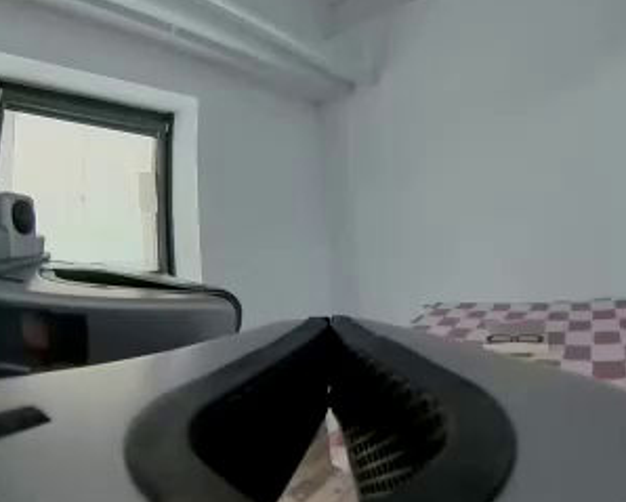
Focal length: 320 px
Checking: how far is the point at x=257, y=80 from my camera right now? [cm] 171.7 cm
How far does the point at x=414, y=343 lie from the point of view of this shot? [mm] 98 mm
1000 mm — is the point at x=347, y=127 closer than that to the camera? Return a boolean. false
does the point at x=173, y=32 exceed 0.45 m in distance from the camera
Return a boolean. true
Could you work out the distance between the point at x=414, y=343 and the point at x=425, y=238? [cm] 187.4 cm
